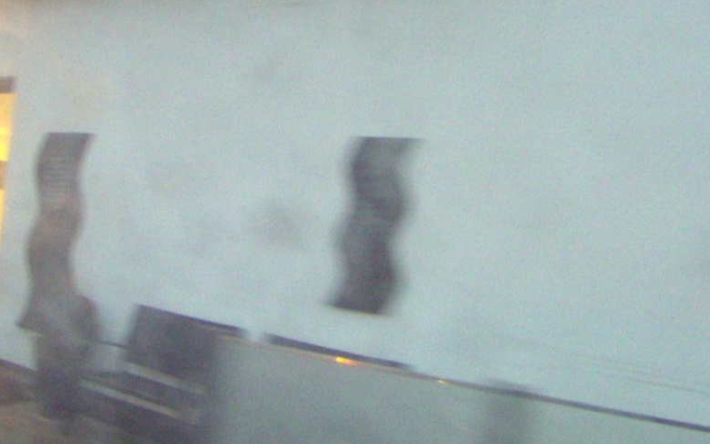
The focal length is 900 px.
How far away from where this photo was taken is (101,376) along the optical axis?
652 centimetres

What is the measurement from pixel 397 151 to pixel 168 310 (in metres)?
2.01

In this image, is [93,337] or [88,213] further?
[88,213]

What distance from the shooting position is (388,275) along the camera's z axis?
5.32m

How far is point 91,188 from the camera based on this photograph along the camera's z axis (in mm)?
6845

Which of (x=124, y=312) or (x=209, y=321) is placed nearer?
(x=209, y=321)

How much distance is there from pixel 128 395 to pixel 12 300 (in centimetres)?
188

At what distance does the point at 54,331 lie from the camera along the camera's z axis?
625 centimetres

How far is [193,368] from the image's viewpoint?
19.8 ft

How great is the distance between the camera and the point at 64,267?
665cm

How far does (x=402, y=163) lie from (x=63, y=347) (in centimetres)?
276

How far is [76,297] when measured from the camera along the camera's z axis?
21.1 feet

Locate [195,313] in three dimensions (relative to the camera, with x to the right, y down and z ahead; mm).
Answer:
(-1093, 612, 6154)

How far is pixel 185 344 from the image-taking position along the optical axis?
6.10m

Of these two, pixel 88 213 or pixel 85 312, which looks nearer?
pixel 85 312

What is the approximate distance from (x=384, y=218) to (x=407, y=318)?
0.57 metres

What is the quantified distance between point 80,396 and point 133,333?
607 millimetres

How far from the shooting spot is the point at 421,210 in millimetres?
5353

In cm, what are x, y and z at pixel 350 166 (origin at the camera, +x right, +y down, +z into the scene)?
(-3, -33, 562)

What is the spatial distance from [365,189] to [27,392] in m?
3.24

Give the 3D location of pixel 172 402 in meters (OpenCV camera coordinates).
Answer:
(-1.22, 1.17, 5.96)
